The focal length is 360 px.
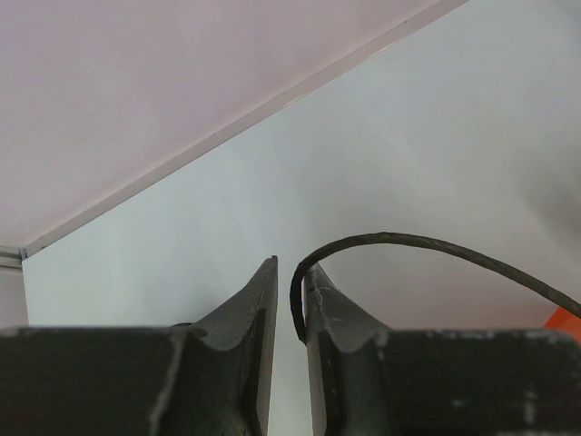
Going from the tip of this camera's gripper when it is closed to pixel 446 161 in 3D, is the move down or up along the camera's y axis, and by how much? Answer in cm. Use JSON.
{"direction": "up", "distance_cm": 8.7}

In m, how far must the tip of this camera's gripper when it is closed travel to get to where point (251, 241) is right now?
0.315

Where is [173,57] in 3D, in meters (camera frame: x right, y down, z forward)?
(-0.135, -0.184, 0.397)

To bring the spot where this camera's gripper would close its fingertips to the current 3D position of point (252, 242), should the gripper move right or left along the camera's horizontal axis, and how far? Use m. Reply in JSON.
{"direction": "left", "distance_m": 0.051}

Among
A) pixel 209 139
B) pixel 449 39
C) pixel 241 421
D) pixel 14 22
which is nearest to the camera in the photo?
pixel 241 421

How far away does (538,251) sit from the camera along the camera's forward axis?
0.359 meters

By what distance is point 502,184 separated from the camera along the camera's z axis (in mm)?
385

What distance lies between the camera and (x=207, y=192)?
19.59 inches

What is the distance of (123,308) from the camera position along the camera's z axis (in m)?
0.492

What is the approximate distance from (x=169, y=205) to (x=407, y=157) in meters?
0.332

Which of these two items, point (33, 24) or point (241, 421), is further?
point (33, 24)

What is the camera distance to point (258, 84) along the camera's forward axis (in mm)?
482

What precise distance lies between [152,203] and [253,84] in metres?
0.226

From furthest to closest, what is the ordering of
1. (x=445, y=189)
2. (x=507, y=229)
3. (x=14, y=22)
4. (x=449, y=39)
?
1. (x=449, y=39)
2. (x=445, y=189)
3. (x=507, y=229)
4. (x=14, y=22)

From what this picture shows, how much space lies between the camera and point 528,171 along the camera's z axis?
38.0cm

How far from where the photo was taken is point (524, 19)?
423 millimetres

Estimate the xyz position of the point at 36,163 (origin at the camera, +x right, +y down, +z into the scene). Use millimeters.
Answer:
(-330, -74, 451)

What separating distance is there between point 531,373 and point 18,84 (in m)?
0.470

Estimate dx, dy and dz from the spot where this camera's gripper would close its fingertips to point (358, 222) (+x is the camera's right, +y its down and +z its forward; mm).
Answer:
(79, -16, 274)

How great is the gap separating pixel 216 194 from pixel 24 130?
0.231 metres

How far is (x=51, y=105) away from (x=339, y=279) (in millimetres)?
379

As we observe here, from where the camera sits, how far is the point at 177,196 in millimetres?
510

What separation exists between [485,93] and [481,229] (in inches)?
6.51

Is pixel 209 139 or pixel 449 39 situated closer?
pixel 449 39

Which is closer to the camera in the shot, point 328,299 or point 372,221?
point 328,299

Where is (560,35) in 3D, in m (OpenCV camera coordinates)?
(0.307, -0.213, 0.405)

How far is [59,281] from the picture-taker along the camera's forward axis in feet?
1.765
